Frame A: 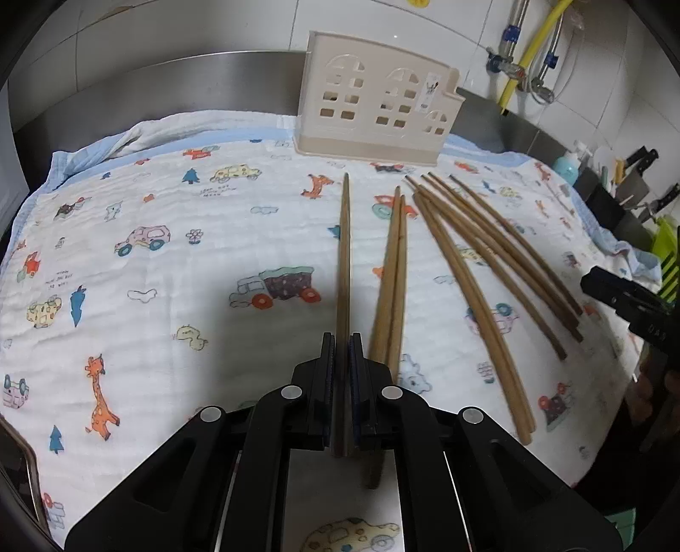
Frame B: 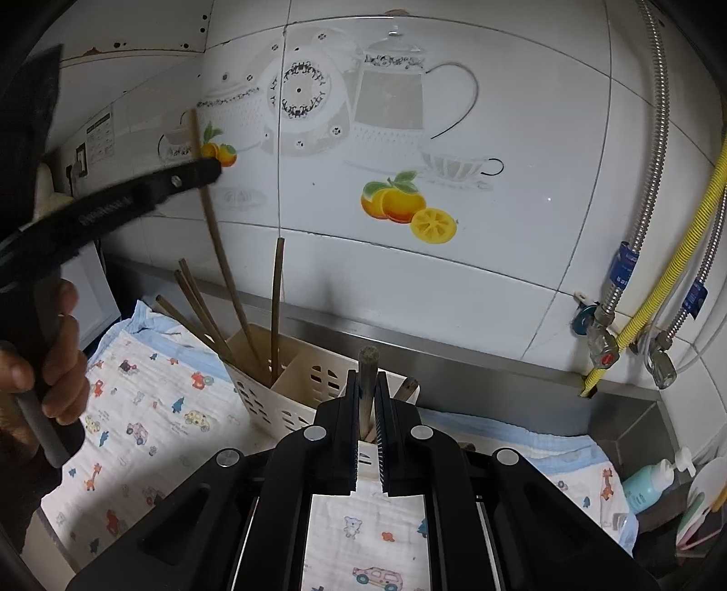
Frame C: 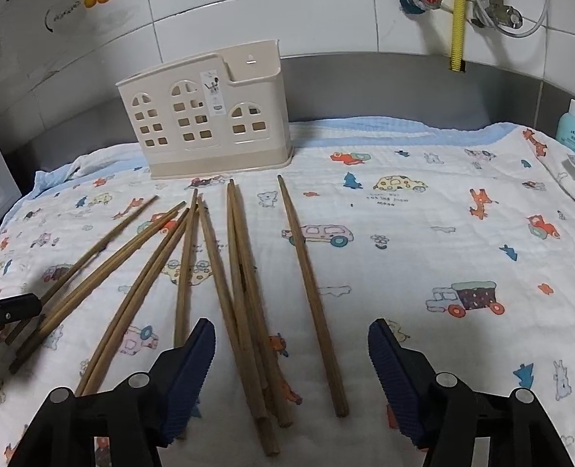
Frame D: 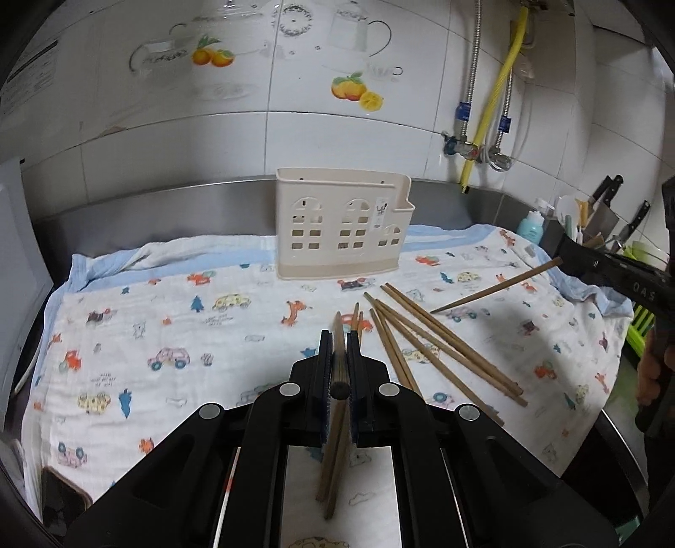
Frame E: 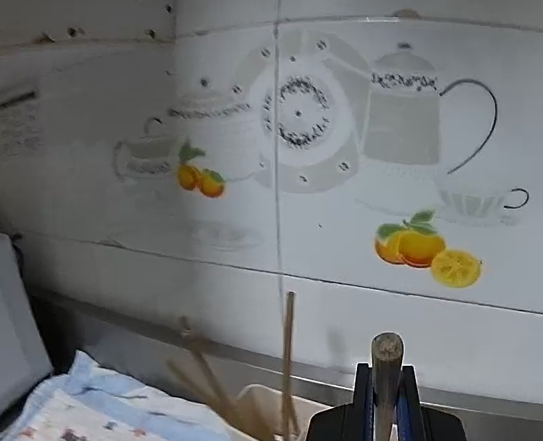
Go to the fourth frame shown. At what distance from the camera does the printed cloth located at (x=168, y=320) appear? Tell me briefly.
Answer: Depth: 26.2 centimeters.
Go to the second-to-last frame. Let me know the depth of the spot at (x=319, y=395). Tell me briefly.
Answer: Roughly 7.4 centimeters.
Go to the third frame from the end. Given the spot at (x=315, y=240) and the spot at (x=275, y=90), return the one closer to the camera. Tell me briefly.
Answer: The spot at (x=315, y=240), I think.
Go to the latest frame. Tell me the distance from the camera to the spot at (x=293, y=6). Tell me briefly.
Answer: The depth is 35.1 centimeters.
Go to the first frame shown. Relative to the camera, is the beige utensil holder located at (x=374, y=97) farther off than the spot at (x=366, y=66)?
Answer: yes
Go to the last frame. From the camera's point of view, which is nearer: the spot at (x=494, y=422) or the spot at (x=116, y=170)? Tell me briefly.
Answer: Looks like the spot at (x=494, y=422).
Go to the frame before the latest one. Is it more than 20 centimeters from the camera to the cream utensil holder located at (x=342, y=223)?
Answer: yes
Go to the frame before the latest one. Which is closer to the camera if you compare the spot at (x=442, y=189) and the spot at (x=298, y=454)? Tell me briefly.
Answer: It looks like the spot at (x=298, y=454) is nearer.
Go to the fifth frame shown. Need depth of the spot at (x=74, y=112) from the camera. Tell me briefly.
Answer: It's about 52.3 centimeters away.
